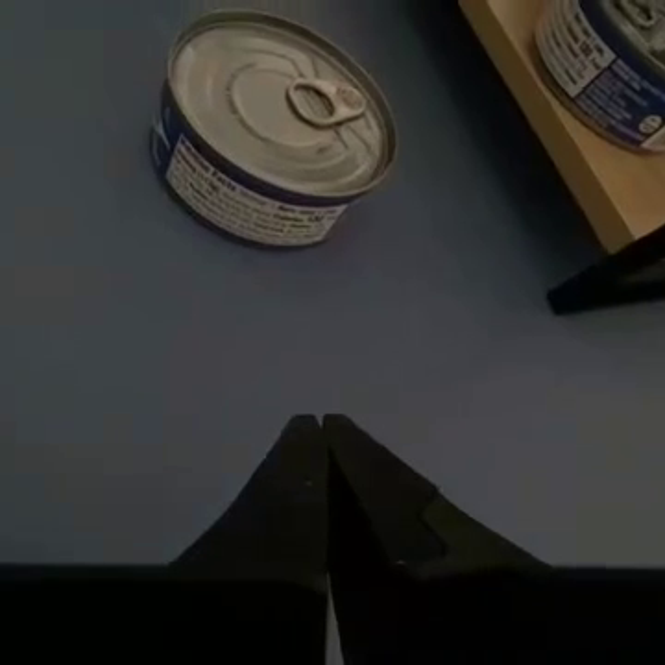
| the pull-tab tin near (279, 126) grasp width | 7.6 cm |
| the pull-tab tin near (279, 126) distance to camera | 20.1 cm |
